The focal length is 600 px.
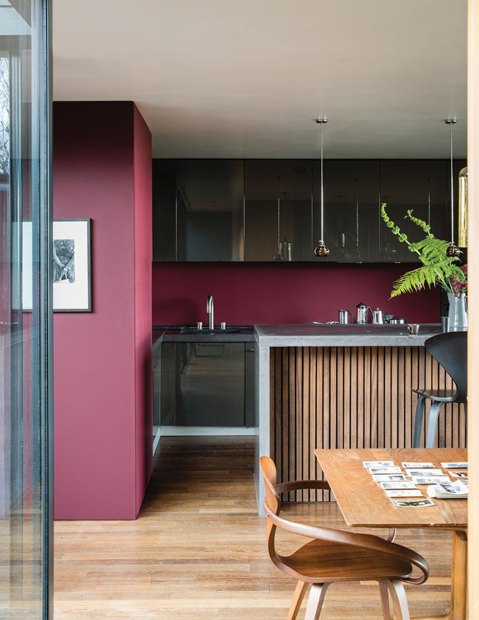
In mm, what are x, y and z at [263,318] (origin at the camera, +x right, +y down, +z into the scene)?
(246, 84, 6262)

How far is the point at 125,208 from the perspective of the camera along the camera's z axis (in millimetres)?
3748

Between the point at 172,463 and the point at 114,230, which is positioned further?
the point at 172,463

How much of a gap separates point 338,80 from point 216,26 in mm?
1031

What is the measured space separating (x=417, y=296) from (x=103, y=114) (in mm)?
3817

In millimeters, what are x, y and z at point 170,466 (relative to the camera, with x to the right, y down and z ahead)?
(-547, 1239, 4773)

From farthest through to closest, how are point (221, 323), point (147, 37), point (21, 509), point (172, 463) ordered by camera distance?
point (221, 323)
point (172, 463)
point (147, 37)
point (21, 509)

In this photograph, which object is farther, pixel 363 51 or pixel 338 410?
pixel 338 410

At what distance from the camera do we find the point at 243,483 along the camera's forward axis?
435 cm

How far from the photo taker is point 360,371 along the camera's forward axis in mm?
4012

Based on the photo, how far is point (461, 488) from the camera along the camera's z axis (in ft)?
6.84

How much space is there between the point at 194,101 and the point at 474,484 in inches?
129

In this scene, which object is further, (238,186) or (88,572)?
(238,186)

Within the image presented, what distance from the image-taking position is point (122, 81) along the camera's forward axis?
3.42 metres

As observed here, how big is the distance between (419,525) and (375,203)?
14.2ft

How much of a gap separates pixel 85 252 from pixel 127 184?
0.50 metres

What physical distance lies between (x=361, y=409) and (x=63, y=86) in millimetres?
2732

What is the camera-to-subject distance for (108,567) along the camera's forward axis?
308 cm

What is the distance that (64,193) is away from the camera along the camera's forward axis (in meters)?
3.72

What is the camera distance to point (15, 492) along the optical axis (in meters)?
1.53

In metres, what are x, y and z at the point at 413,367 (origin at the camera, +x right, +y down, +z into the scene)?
(1.17, 0.38, 4.03)

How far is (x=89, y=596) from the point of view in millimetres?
2805

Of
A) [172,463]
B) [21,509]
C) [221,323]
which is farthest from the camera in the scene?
[221,323]
